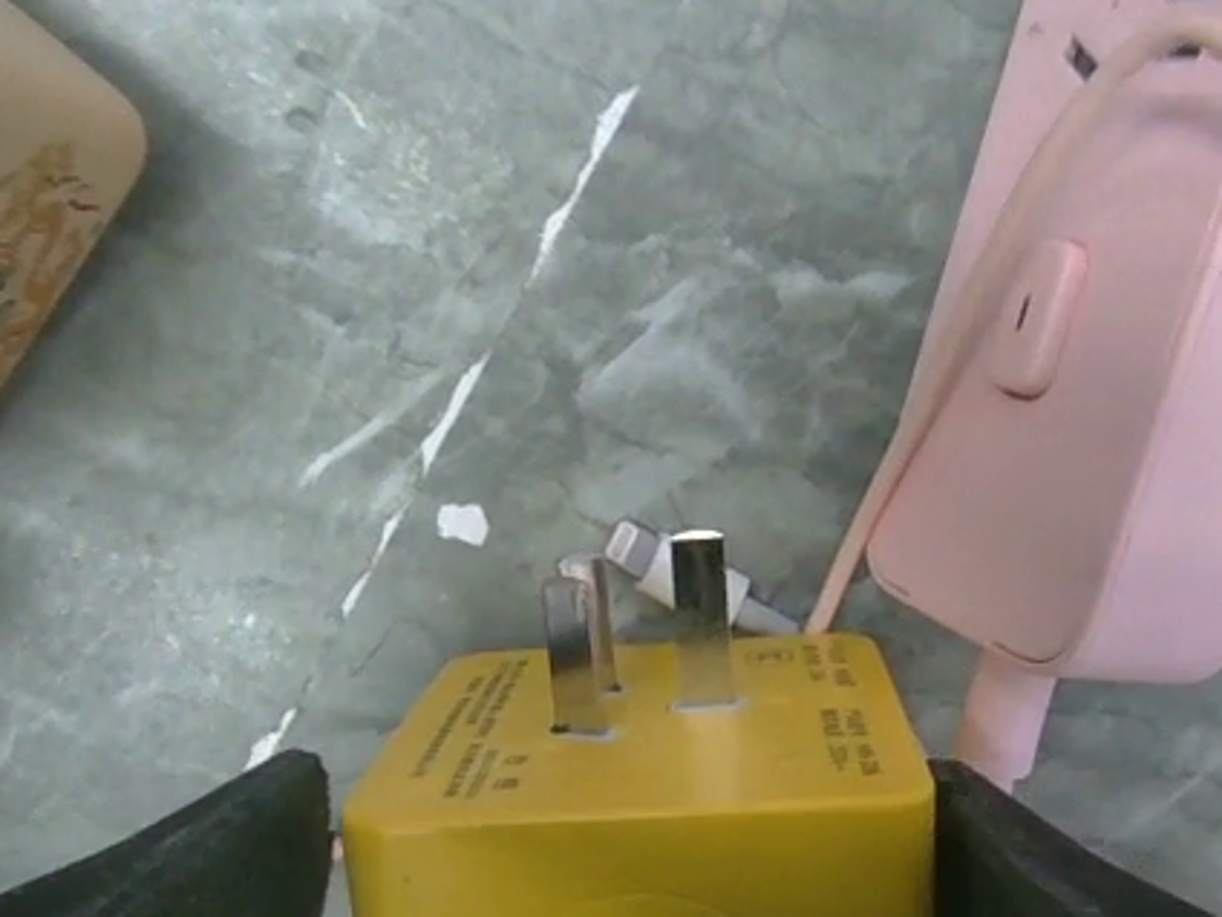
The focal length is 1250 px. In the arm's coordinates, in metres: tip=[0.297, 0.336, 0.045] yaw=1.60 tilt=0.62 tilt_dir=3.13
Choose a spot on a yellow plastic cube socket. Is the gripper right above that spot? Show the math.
Yellow plastic cube socket: at (638, 889)
Where the gripper would land: (617, 779)
Offset right in the image ≈ 0.002 m
Offset up in the image ≈ 0.000 m
Image right, in the arm's axes = (cos(yaw), sin(yaw)) = (cos(1.60), sin(1.60)) = (-0.029, 1.000)
Image up, in the arm's axes = (-sin(yaw), cos(yaw)) = (-1.000, -0.029)
Move = offset right × image right + offset up × image up = 0.002 × (-0.029, 1.000) + 0.000 × (-1.000, -0.029) = (0.000, 0.002) m
Goal = tip + move = (0.297, 0.336) + (0.000, 0.002) = (0.297, 0.338) m
Distance to move = √(0.000² + 0.002²) = 0.002 m
Lined up (within 0.02 m)? 0.002 < 0.02, so yes
